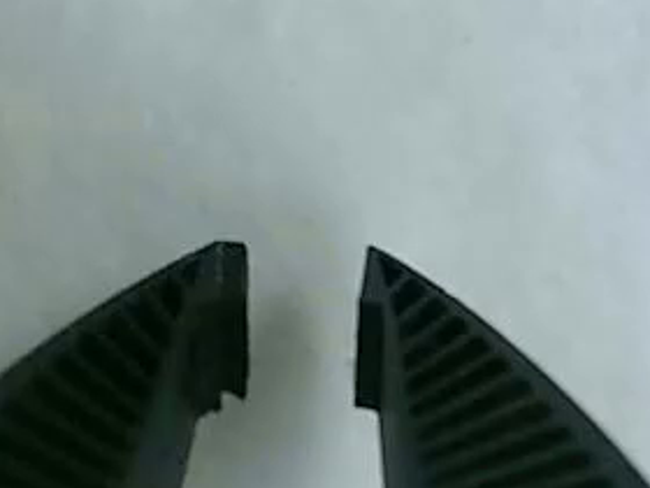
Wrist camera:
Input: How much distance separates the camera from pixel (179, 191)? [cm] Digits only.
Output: 16.9
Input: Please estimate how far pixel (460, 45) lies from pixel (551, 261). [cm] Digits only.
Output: 3.9
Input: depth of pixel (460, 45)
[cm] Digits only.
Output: 17.5
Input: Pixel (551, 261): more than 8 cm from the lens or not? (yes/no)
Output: Yes
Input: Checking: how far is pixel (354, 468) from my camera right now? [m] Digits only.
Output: 0.175
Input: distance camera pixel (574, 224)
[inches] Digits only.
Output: 7.0
